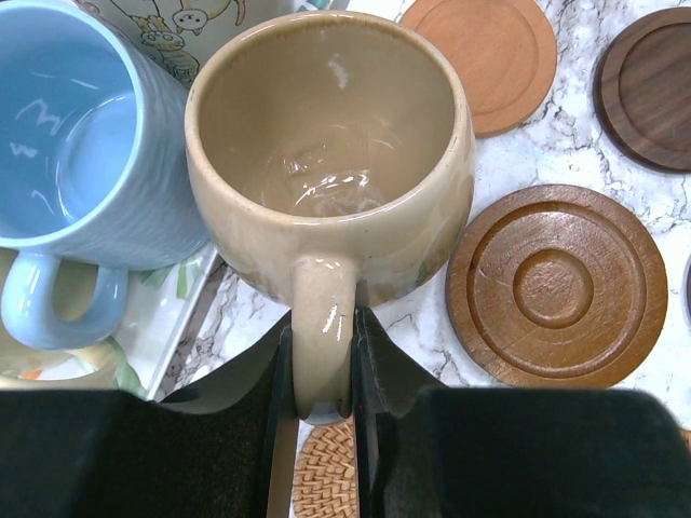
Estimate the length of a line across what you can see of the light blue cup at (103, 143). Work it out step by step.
Physical size ≈ 13.5 cm
Endpoints: (103, 27), (103, 338)
Size in pixels = 338 - 27 = 311 px
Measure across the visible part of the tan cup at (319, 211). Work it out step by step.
Physical size ≈ 8.6 cm
Endpoints: (225, 258), (473, 136)
Size in pixels = √((473 - 225)² + (258 - 136)²) = 276 px
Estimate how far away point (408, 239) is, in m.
0.121
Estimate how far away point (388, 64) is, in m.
0.150
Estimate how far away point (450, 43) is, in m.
0.231
